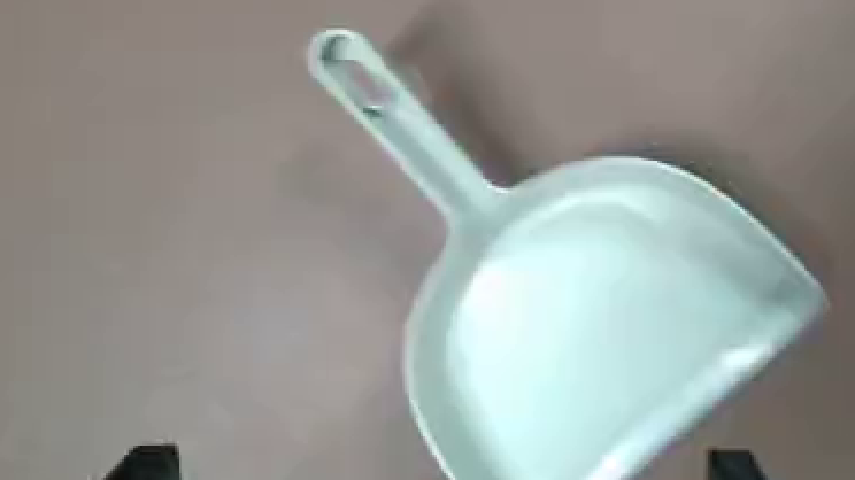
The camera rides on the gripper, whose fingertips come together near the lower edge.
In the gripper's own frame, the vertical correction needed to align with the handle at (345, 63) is 6.8 cm up.
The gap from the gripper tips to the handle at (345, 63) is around 38.9 cm.
